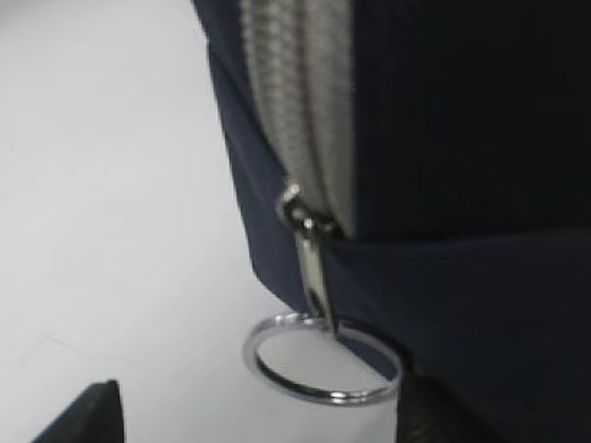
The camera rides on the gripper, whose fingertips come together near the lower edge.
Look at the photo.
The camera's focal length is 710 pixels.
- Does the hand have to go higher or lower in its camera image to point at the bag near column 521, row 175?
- Up.
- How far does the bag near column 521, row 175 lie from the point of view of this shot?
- 80 mm.
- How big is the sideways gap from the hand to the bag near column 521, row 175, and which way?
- Right: 29 mm.
